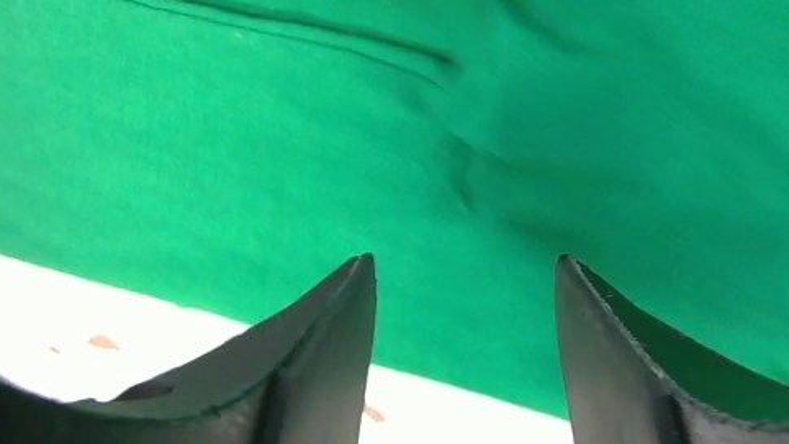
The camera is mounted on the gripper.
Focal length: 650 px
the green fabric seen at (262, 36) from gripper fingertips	0.09 m
